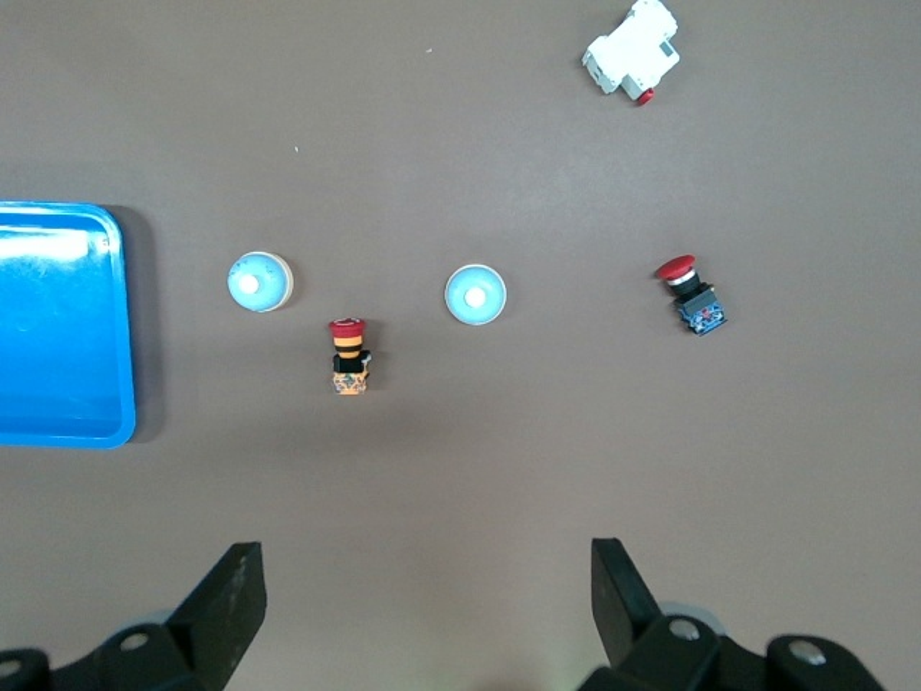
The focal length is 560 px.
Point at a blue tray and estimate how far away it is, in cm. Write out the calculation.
Pixel: (65, 339)
Endpoints: (67, 203), (67, 445)
Span in pixels = 445 - 203 = 242 px
Actual span: about 26.2 cm
Depth = focal length * actual span / span in pixels = 560 * 26.2 / 242 = 60.6 cm
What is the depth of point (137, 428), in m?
0.64
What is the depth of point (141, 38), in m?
0.56
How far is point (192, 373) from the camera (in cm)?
62.2
